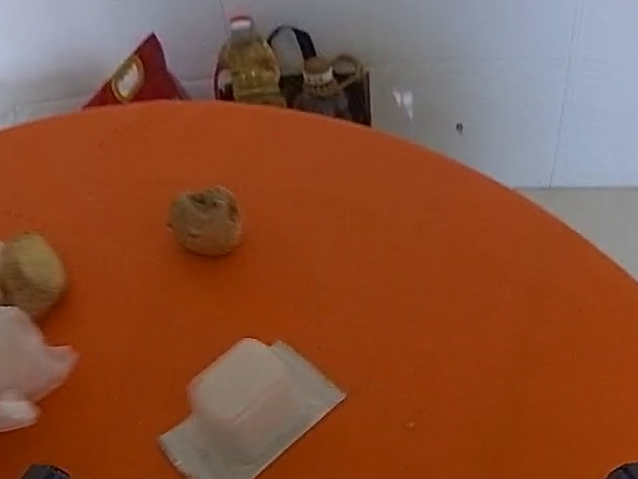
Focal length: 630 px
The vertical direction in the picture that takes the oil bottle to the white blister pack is down.
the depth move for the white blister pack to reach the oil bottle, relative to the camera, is farther
